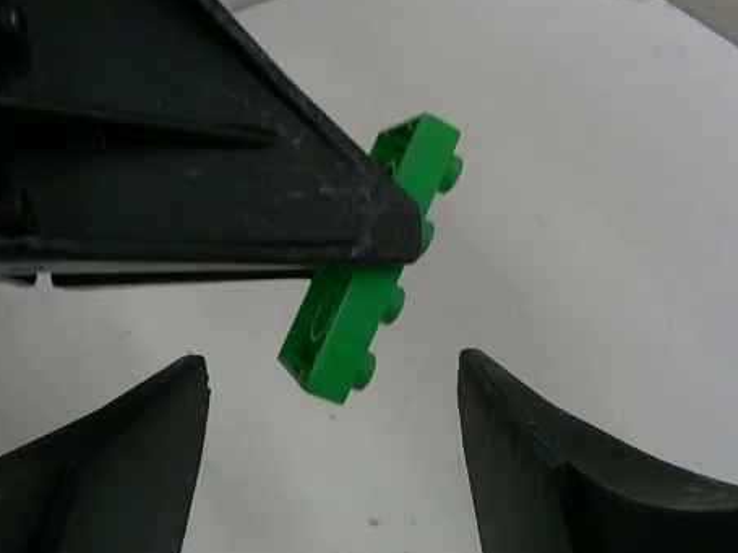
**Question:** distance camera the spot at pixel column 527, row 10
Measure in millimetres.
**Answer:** 640mm.

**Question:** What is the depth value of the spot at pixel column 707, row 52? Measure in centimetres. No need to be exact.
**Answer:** 58cm.

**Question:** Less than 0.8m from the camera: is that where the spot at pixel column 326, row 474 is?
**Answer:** Yep.

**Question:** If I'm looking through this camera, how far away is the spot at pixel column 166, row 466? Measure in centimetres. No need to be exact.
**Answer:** 11cm.

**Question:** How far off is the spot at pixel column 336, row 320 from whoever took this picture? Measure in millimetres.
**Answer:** 131mm.

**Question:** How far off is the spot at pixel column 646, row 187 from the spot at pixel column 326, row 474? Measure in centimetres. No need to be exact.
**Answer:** 32cm.

